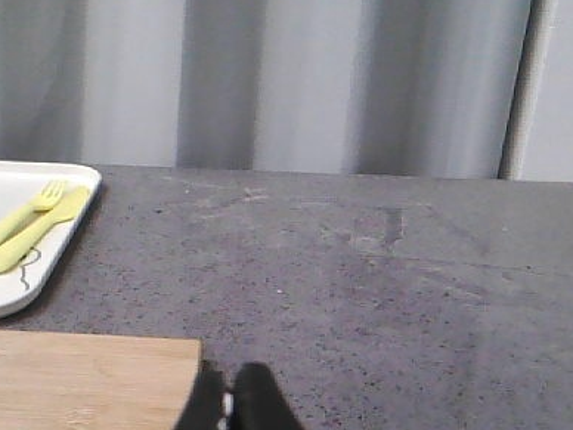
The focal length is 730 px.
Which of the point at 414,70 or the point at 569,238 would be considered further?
the point at 414,70

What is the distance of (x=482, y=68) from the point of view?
0.71 meters

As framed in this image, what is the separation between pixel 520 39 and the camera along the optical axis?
705 mm

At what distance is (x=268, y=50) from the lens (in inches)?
28.59

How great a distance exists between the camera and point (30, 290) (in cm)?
45.3

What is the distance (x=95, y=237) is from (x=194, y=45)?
9.29 inches

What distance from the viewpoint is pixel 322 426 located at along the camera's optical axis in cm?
37.8

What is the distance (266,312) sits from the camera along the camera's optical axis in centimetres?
47.9

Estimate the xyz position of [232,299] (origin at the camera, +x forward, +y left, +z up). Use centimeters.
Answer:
(49.2, 3.7, -5.7)

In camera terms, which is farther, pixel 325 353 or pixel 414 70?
pixel 414 70

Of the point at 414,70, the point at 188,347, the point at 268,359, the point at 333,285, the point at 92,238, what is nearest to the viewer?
the point at 188,347

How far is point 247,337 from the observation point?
0.45 metres

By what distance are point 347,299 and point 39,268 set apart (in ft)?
0.71

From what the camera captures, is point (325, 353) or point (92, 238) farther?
point (92, 238)

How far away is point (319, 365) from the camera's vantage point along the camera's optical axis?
16.87 inches

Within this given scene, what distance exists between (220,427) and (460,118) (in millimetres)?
684

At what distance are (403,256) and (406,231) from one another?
5.0 centimetres

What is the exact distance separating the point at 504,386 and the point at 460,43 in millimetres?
395

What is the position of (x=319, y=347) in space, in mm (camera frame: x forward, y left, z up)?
(445, -20, -81)

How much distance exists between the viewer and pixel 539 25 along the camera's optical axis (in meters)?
0.70

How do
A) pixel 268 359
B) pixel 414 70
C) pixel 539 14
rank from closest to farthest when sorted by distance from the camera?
pixel 268 359 → pixel 539 14 → pixel 414 70

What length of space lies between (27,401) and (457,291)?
11.96 inches

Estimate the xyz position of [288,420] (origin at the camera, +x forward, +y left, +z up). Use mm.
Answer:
(94, 0, -26)
